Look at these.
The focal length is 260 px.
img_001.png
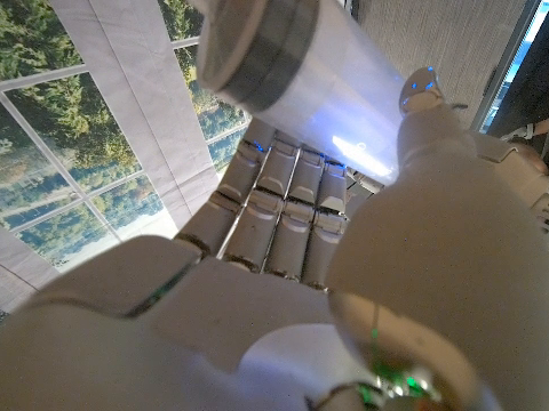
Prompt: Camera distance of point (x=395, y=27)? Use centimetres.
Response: 151.5 centimetres

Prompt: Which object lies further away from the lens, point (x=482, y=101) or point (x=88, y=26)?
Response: point (x=482, y=101)

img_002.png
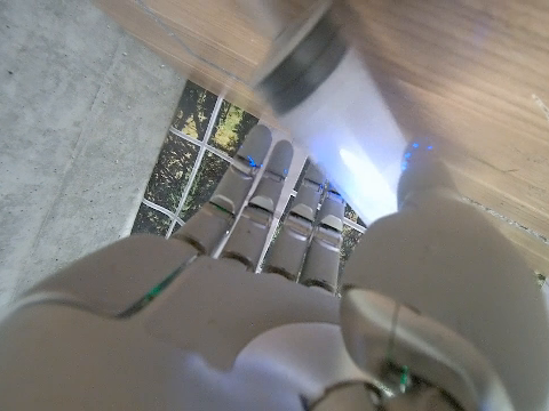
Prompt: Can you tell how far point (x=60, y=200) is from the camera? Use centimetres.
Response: 60.2 centimetres

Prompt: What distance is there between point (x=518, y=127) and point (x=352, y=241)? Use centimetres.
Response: 46.4 centimetres

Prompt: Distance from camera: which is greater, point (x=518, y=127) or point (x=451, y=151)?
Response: point (x=451, y=151)

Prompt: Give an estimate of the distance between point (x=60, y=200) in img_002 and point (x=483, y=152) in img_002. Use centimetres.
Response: 72.8 centimetres

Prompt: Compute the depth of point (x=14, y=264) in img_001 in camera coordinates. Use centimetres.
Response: 55.4 centimetres

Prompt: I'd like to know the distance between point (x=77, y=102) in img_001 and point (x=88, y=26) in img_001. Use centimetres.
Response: 11.2 centimetres

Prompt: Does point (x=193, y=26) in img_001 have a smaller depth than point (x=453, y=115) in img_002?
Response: no

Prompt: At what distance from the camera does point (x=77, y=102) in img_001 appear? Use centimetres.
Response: 49.8 centimetres

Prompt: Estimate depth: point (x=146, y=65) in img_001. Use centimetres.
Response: 53.2 centimetres

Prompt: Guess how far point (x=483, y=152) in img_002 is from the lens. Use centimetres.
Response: 16.2 centimetres

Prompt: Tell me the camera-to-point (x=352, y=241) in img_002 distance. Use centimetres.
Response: 56.5 centimetres

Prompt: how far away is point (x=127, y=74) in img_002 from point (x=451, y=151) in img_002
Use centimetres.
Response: 63.3 centimetres

